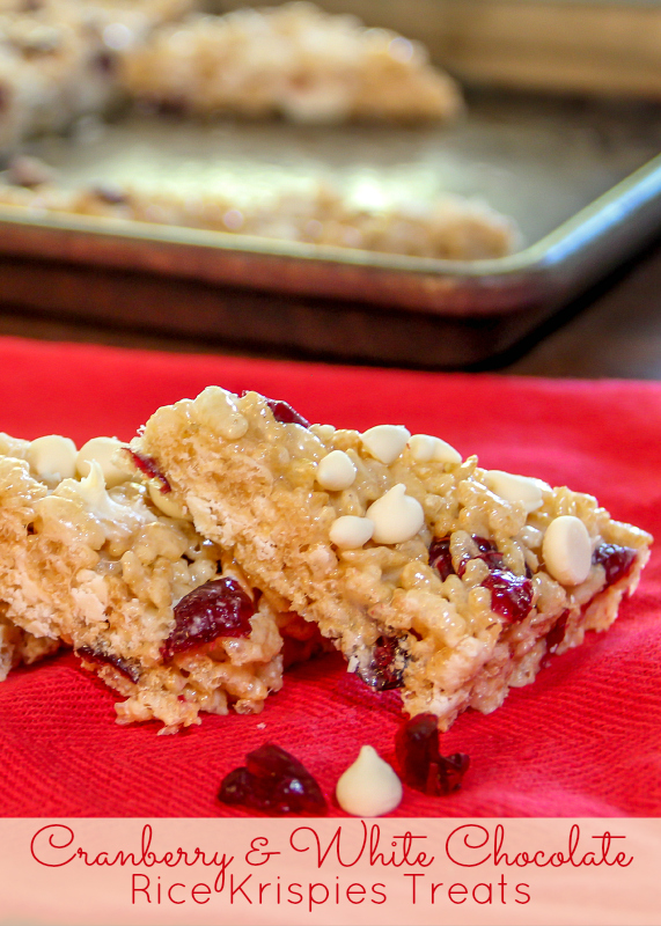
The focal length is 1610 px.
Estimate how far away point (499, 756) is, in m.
0.245
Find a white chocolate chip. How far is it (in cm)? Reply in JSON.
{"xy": [368, 786], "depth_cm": 23.1}
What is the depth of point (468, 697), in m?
0.253
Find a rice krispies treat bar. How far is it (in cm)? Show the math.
Location: (399, 546)
Endpoints: (136, 439), (604, 626)
Apparent size = √((604 − 136)² + (626 − 439)²) = 504 px
Physical size ≈ 8.0 cm
Distance from the camera = focal length × physical size ÷ apparent size = 1610 × 8.0 ÷ 504 = 25.6 cm
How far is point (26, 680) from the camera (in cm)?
26.0
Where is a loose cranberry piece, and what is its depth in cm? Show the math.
Location: (273, 785)
Endpoints: (228, 774), (323, 795)
Apparent size = √((323 − 228)² + (795 − 774)²) = 97 px
Physical size ≈ 1.4 cm
Distance from the camera = focal length × physical size ÷ apparent size = 1610 × 1.4 ÷ 97 = 23.2 cm
